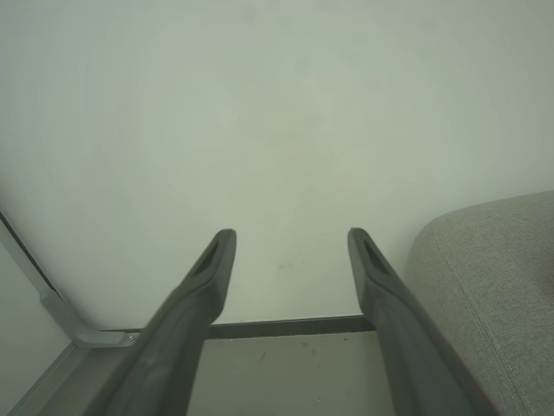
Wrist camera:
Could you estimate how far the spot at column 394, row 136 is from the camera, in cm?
44.7 centimetres
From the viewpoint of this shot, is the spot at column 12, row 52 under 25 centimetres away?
no
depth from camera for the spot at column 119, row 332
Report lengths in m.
0.777 metres
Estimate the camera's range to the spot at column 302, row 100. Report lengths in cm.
45.9 centimetres
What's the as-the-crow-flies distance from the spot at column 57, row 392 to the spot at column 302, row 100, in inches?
36.7 inches
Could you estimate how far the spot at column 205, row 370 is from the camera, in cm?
67.0 centimetres
